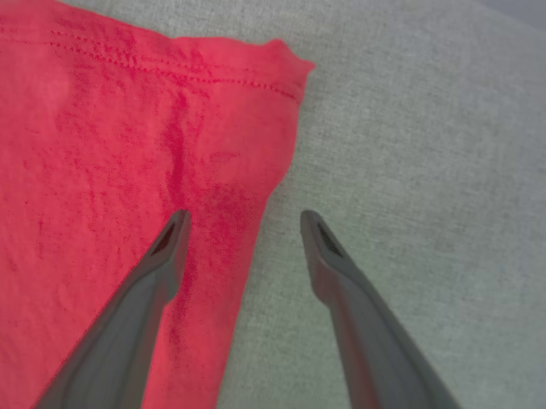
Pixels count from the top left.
Q1. Do you think the surface at (309, 20) or the surface at (129, 45) is closer to the camera?
A1. surface at (129, 45)

Q2. Can you tell if the surface at (251, 21) is more than 2 inches away from the camera? True or false?
A2. True.

Q3. Calculate the distance from the surface at (309, 20) to the surface at (251, 21). (Unit: inches)
A3. 1.1

Q4. depth from camera for the surface at (48, 225)
(Unit: inches)
A4. 4.6

Q5. Quick check: how far is the surface at (460, 355) from the surface at (48, 225) (inches)?
A5. 8.7

Q6. How far apart, point to point, are the surface at (252, 62) and the surface at (49, 216) (inches)?
A6. 4.6

Q7. Find the depth of the surface at (49, 216). (Unit: inches)
A7. 4.6

